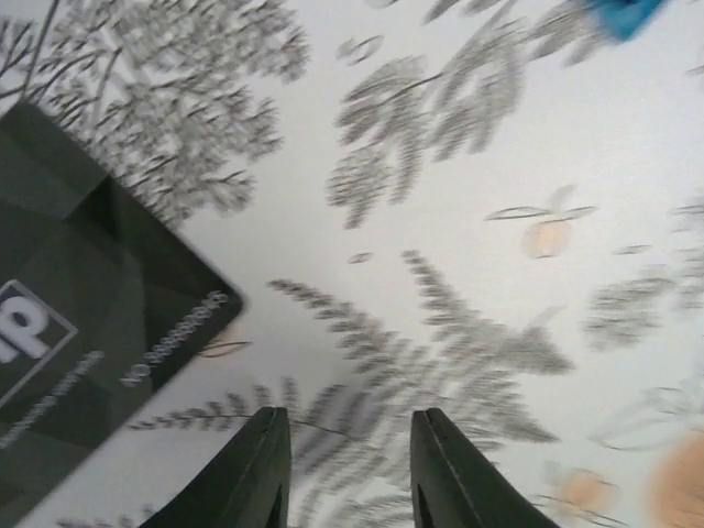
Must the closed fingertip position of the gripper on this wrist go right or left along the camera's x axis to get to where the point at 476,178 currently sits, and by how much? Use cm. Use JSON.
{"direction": "right", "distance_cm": 2.5}

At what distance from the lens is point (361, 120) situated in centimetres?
9.0

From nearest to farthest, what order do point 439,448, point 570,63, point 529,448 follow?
1. point 439,448
2. point 570,63
3. point 529,448

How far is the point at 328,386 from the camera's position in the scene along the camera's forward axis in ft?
0.339

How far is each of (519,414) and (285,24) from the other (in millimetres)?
98

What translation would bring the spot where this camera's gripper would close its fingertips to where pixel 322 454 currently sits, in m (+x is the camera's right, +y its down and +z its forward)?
(-0.007, 0.009, 0.012)

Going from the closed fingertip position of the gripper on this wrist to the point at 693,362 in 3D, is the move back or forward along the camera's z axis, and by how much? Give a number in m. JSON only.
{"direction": "forward", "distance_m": 0.023}

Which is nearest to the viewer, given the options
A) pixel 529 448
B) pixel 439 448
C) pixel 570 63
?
pixel 439 448

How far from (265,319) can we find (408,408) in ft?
0.127

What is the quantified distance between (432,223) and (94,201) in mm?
65

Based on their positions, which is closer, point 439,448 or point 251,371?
point 439,448

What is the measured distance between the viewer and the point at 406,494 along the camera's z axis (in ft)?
0.374

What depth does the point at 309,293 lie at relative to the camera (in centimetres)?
9.7

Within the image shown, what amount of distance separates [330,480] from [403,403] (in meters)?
0.025

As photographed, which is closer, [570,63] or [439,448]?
[439,448]

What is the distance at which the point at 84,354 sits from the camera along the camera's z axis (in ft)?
0.305

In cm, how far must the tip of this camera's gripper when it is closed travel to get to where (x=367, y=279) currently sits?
3.1

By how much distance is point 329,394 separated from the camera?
0.341ft

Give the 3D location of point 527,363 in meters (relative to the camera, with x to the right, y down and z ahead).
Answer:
(0.040, 0.023, 0.110)

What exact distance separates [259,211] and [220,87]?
2.3 cm

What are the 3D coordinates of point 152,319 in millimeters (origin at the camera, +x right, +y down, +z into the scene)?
(-40, 11, 93)

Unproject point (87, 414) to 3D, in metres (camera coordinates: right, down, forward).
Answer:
(-0.054, 0.031, 0.096)

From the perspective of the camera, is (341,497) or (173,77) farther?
(341,497)

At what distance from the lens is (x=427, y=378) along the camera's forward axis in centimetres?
10.7

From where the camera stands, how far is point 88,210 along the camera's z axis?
86 millimetres

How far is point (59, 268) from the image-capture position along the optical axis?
8.8cm

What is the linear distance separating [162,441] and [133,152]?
0.197 ft
